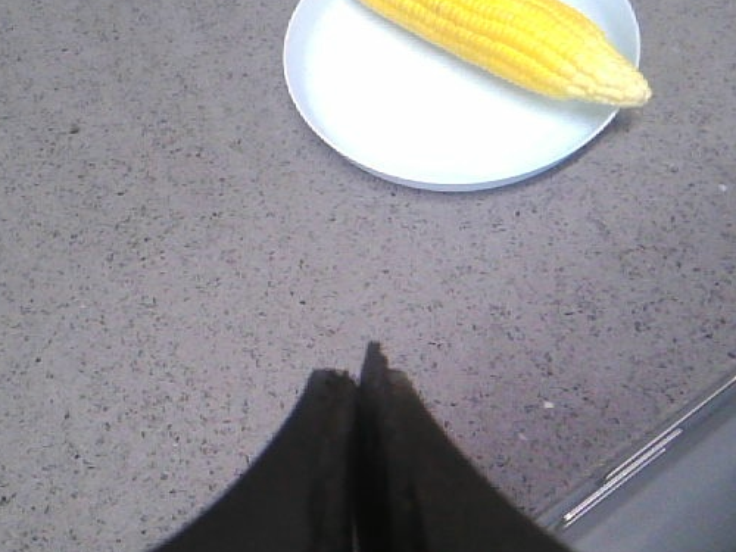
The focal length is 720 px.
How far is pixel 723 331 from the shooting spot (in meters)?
0.305

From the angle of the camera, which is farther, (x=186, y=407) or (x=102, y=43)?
(x=102, y=43)

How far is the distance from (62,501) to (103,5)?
0.296m

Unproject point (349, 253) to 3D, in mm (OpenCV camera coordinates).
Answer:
(-9, -10, 340)

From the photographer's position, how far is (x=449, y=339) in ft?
1.035

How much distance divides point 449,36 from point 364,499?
0.306 metres

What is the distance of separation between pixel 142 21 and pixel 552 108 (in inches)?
9.72

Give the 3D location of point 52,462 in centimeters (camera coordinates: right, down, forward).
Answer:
(-13.3, 7.9, 30.8)

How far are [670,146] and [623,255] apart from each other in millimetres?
66

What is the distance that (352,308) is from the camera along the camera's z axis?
32.7 centimetres

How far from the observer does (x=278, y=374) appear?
0.316m

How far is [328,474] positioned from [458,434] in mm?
217

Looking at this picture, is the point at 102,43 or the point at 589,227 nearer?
the point at 589,227

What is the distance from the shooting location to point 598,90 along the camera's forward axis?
33.2 centimetres

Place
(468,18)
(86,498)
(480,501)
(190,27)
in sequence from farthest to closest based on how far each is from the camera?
(190,27) → (468,18) → (86,498) → (480,501)

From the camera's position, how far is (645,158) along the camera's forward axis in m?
0.348

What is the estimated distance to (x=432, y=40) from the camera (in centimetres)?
37.9

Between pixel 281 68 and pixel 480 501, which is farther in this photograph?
pixel 281 68

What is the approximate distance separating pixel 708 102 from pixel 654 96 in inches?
1.01

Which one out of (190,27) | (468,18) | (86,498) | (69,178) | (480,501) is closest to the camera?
(480,501)

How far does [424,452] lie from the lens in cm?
9.2

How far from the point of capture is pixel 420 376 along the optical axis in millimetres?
309

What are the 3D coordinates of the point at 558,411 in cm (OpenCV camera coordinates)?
(7.8, 5.5, 29.7)
